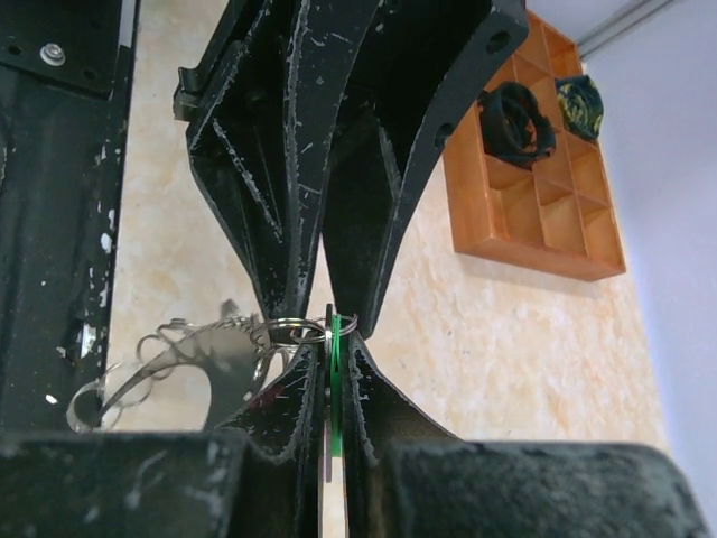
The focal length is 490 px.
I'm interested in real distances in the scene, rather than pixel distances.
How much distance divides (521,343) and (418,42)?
0.424m

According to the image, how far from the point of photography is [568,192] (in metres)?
0.582

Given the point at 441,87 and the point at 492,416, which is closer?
the point at 441,87

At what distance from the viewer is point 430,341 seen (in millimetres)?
440

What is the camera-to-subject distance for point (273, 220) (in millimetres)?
156

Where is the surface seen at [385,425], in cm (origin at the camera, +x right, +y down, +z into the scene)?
(0.4, 2.5, 7.8)

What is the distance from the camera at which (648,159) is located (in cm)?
75.0

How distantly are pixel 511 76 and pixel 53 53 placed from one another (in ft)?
1.551

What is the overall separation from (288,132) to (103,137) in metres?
0.233

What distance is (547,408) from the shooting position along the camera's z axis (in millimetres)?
519

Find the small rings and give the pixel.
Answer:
(295,326)

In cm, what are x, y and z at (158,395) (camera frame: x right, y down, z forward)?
(-12.2, 7.7, 29.1)

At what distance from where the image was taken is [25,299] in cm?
26.0

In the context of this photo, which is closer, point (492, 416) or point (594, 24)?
point (492, 416)

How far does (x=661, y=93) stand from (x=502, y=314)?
49.8 cm

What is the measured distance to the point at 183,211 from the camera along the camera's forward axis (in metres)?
0.332

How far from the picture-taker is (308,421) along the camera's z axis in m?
0.082

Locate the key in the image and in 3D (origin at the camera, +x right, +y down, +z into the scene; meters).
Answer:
(333, 387), at (-0.006, 0.027, 0.109)

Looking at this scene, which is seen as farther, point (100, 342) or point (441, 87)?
point (100, 342)
